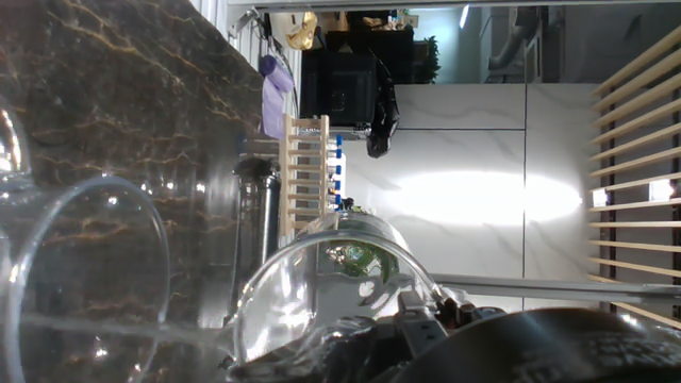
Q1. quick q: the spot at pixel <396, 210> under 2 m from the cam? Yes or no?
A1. No.

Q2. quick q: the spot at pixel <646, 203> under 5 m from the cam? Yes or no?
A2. Yes.

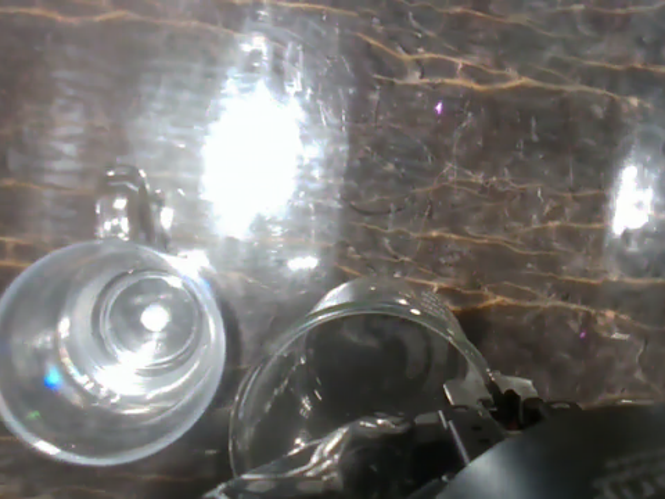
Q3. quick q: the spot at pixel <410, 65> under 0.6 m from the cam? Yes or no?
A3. Yes.

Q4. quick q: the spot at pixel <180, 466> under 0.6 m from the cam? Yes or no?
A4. Yes.

